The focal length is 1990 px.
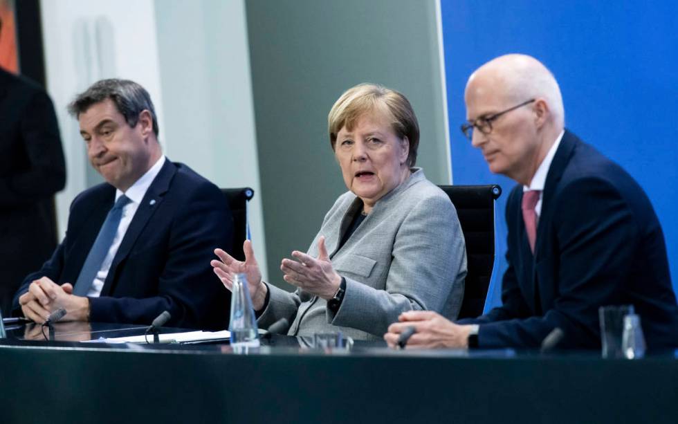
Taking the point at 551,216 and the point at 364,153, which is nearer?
the point at 551,216

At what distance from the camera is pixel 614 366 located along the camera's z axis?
3336 millimetres

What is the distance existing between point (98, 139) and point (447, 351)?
12.8ft

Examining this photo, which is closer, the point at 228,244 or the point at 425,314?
the point at 425,314

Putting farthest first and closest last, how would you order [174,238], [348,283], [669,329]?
1. [174,238]
2. [348,283]
3. [669,329]

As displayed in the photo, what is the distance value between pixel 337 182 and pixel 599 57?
2.67 metres

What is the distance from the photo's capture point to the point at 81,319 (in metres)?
6.58

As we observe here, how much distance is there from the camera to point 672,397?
10.7ft

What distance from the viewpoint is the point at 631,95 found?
7437 mm

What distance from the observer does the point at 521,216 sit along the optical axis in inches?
182

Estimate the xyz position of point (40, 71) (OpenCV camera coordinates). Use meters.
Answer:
(-1.82, -0.86, 12.12)

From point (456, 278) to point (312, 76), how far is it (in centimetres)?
436

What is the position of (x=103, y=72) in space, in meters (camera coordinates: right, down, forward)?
(-1.39, -0.82, 11.73)

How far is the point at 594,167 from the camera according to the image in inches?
165

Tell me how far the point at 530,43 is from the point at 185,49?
11.5 ft

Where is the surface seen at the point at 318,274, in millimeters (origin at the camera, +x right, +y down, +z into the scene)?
(-53, 160, 5121)

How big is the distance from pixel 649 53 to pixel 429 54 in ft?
6.15

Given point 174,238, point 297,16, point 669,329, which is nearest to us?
point 669,329

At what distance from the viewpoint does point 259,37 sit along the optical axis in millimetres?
10570

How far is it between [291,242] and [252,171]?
54 cm

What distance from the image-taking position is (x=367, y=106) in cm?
613

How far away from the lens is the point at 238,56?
10805 mm

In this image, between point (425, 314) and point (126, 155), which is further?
point (126, 155)
